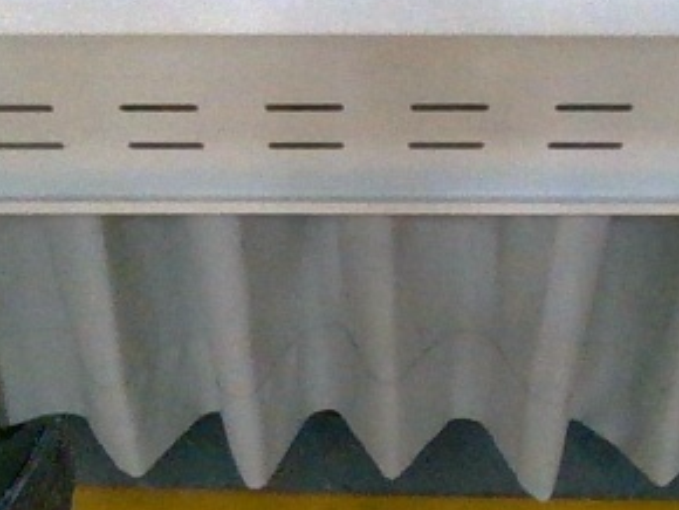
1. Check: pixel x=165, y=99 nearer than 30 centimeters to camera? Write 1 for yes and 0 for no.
0
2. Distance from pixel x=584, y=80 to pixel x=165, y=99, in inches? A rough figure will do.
Approximately 10 inches.
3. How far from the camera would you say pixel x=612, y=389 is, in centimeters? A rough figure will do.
About 81 centimeters from the camera.
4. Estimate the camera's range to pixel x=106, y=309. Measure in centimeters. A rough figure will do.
It's 71 centimeters away.
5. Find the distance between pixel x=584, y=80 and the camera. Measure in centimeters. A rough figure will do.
Roughly 54 centimeters from the viewpoint.
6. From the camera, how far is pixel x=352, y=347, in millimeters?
Its depth is about 766 millimeters.
